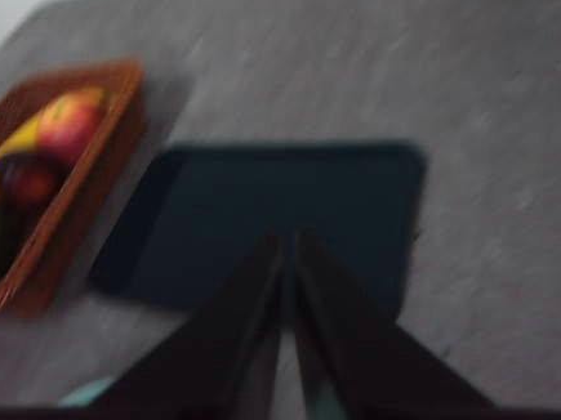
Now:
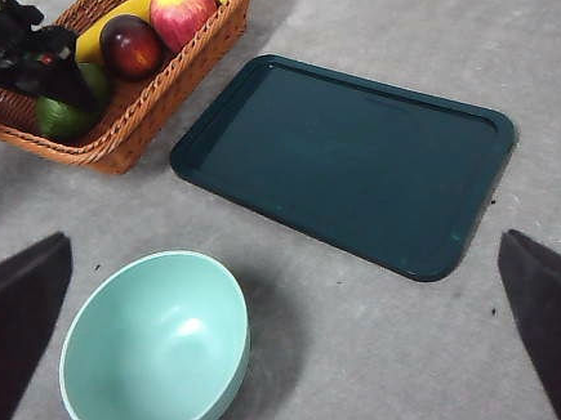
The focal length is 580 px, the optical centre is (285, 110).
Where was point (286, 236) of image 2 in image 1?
hidden
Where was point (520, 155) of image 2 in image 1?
[434, 178]
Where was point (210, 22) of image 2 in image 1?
[99, 132]
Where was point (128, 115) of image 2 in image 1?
[29, 247]
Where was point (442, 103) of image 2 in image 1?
[349, 148]
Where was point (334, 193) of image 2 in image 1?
hidden
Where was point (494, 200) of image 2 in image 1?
[421, 230]
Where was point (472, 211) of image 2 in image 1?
[401, 249]
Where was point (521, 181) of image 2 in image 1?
[441, 203]
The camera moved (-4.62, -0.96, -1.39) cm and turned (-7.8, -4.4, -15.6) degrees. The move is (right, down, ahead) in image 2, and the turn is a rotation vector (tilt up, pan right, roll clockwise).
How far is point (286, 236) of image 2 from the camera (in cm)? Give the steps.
Match in image 1: hidden, so can't triangulate
Estimated depth ≈ 45.6 cm
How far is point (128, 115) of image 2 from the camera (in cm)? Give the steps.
Match in image 1: (29, 247)
Lens distortion: small
Corrected for the turn = (29, 247) rotated by (7.8, 4.4, 15.6) degrees = (68, 100)
Shift in x = 68 − 128 = -60 px
Pixels from centre = 68 − 285 = -217 px
Depth = (focal length × move right − pixels from centre × move ahead) ÷ shift = (580 × (-4.62) − (-217) × (-1.39)) ÷ (-60) = (-2679.6 − 301.63) ÷ (-60) = -2981.23 ÷ (-60) = 49.7 cm
